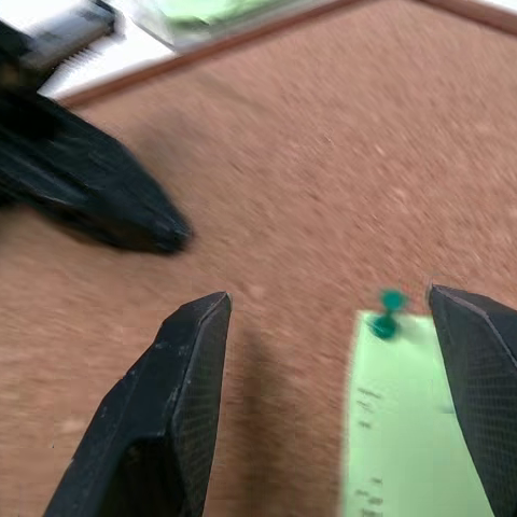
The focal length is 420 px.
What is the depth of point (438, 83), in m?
0.19
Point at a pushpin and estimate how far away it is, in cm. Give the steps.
Pixel: (387, 315)
Endpoints: (380, 338), (397, 290)
Span in pixels = √((397 − 380)² + (338 − 290)²) = 51 px
Physical span ≈ 1.4 cm
Distance from the camera = focal length × physical span / span in pixels = 420 × 1.4 / 51 = 11.5 cm
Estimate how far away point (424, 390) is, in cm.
9.9
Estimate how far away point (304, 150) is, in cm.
16.7
